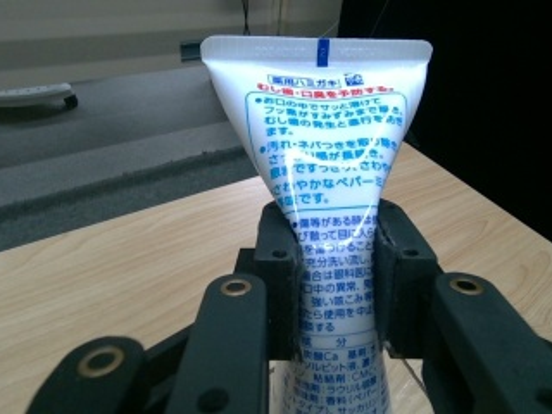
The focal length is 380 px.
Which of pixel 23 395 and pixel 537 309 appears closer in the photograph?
pixel 23 395

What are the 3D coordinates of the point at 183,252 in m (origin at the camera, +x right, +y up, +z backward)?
(-0.081, -0.041, -0.335)

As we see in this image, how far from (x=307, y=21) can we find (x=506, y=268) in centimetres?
141.2

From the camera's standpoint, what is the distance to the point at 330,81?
0.324 ft

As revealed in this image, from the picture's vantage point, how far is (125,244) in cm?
33.6

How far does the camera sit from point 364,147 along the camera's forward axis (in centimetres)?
9.4

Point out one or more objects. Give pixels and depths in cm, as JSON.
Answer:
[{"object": "white toothpaste tube", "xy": [325, 173], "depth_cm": 9.2}]

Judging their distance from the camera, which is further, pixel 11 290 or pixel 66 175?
pixel 66 175

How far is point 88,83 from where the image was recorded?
74.47 inches

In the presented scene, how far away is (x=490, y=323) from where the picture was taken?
2.32 inches

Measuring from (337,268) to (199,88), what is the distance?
2.036m

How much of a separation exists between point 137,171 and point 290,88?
4.639 feet

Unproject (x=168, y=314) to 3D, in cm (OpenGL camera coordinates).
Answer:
(-8.2, -8.2, -28.8)

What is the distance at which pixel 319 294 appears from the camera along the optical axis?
3.47 inches

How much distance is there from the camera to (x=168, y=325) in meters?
0.282

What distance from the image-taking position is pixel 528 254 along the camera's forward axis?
37.2cm

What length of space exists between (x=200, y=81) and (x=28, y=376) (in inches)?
77.70

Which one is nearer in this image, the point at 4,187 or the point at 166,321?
the point at 166,321
